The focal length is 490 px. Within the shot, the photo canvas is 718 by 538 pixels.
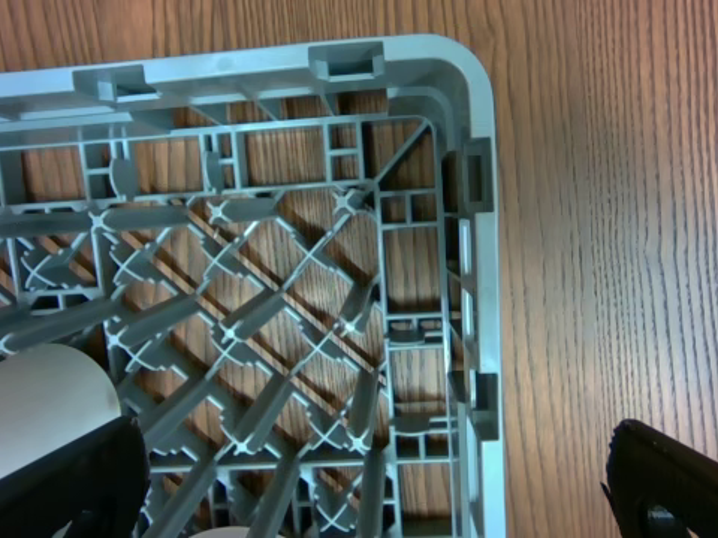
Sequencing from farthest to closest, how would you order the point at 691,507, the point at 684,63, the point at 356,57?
the point at 684,63
the point at 356,57
the point at 691,507

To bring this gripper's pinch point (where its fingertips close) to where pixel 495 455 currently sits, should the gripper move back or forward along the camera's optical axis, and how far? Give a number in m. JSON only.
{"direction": "forward", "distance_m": 0.109}

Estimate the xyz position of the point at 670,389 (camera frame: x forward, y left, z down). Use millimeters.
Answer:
(295, -196, 76)

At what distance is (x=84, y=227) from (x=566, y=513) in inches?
13.90

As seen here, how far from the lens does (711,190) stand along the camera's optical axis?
0.279 meters

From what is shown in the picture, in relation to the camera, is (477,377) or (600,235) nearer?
(477,377)

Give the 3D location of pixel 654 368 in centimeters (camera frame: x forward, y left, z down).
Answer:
(29.5, -18.4, 6.2)

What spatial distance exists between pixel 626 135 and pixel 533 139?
0.178ft

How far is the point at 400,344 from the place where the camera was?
0.293 meters

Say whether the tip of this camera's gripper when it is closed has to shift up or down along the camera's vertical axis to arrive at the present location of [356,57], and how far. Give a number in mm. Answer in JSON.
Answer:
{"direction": "up", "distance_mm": 122}

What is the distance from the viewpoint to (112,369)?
305mm

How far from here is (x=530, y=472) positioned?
309 millimetres

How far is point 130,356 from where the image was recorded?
308mm

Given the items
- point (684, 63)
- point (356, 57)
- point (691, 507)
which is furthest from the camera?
point (684, 63)

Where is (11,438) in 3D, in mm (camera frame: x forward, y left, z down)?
(218, 153, 75)

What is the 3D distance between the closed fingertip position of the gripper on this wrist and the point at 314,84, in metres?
0.175

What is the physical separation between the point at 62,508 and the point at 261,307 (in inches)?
9.10

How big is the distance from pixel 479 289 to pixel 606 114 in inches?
6.38

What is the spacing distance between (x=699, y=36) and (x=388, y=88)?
7.49 inches

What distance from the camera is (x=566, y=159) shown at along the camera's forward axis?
0.930 ft

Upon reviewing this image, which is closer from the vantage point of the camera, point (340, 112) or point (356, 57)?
point (356, 57)

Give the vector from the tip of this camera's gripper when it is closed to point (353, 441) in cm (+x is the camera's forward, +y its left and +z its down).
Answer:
(19.8, 0.6, 7.0)

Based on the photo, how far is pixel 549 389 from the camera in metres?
0.301

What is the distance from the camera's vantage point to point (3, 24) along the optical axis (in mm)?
296

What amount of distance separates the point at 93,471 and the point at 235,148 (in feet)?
0.763

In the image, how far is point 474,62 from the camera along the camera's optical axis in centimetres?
19.0

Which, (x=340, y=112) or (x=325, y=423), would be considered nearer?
(x=340, y=112)
